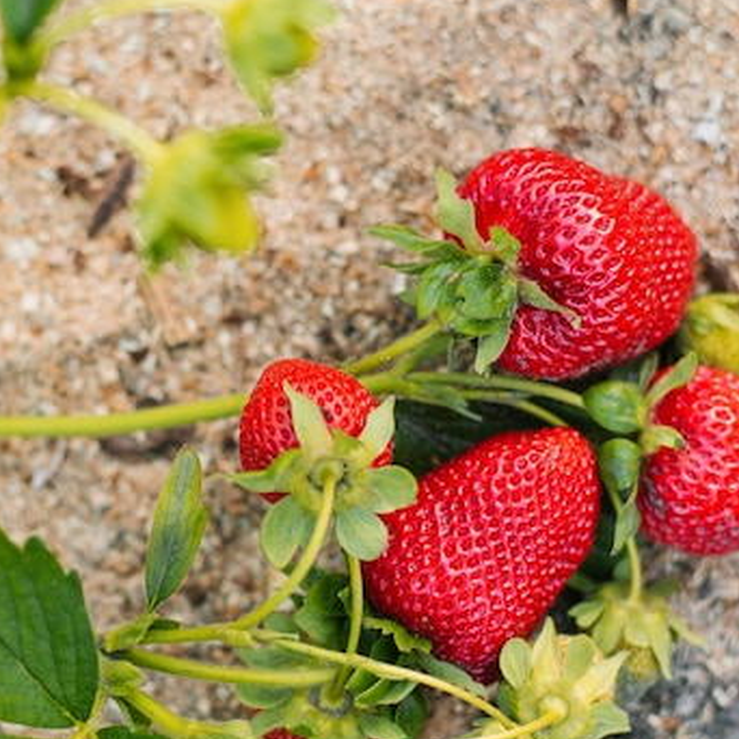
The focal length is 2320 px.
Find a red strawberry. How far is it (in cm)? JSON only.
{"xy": [489, 543], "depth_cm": 34.6}
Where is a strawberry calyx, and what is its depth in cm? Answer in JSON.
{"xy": [467, 275], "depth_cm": 33.6}
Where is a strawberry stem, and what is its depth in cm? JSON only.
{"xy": [37, 420], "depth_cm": 37.2}
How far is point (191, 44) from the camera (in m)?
0.388
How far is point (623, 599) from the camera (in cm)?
36.5
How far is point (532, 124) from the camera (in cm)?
38.6
